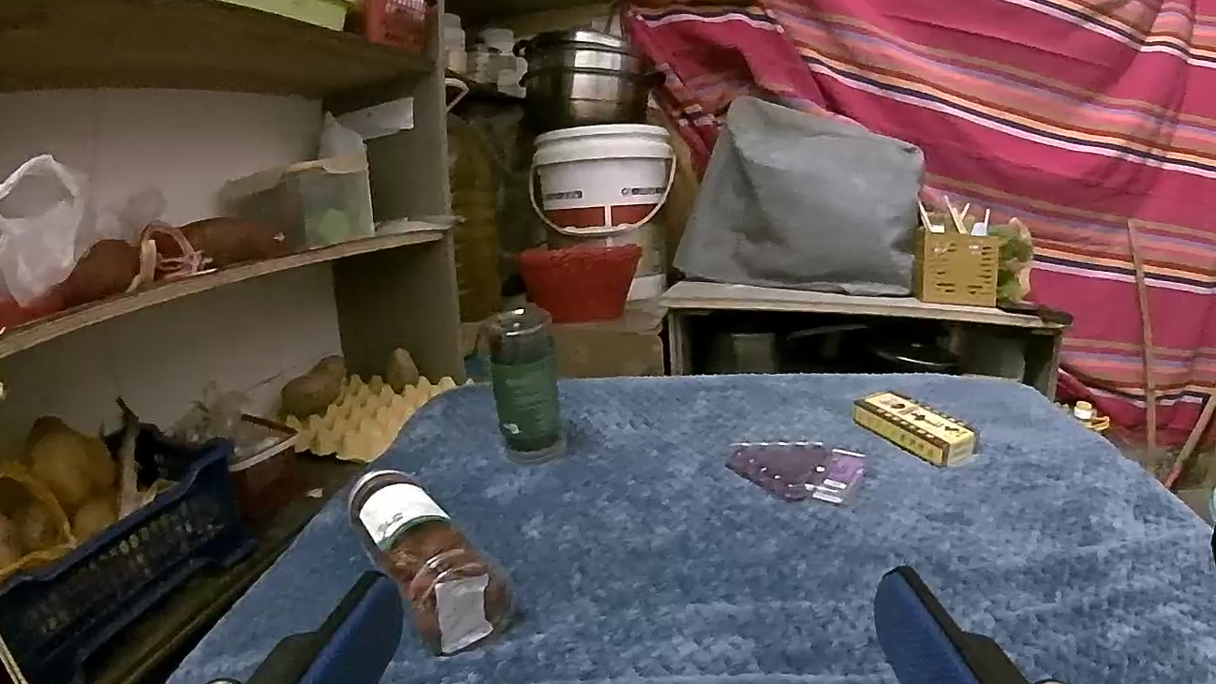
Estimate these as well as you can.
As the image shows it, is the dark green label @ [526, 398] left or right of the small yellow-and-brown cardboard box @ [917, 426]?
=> left
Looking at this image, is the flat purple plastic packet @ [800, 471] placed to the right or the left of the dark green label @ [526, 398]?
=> right
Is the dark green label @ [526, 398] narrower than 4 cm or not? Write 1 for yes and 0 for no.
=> 0
